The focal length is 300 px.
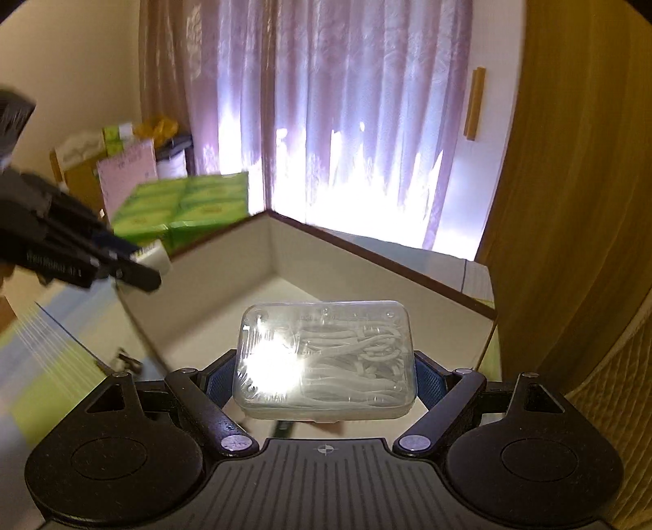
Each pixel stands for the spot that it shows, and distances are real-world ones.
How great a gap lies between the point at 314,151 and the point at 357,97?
33.3 cm

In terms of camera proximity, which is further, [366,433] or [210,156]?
[210,156]

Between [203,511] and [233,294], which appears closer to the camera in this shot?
[203,511]

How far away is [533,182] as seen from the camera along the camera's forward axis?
42.0 cm

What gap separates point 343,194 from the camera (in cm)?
145.6

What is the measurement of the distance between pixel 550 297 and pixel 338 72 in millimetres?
1210

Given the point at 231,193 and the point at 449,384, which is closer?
the point at 449,384

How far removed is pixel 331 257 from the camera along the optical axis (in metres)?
0.384

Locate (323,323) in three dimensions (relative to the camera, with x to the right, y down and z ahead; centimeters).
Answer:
(0.0, 1.8, 12.7)

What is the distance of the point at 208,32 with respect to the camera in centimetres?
106.8

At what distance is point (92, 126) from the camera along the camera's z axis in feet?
3.997

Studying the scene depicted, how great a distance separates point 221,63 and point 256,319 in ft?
5.155

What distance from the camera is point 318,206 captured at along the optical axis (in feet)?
4.955

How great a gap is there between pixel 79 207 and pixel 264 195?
1417mm

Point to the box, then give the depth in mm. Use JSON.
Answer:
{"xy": [366, 265], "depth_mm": 351}

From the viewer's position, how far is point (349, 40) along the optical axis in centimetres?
101.0

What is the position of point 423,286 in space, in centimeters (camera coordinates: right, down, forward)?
(10.6, 0.7, 31.2)

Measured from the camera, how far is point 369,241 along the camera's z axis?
0.586 meters
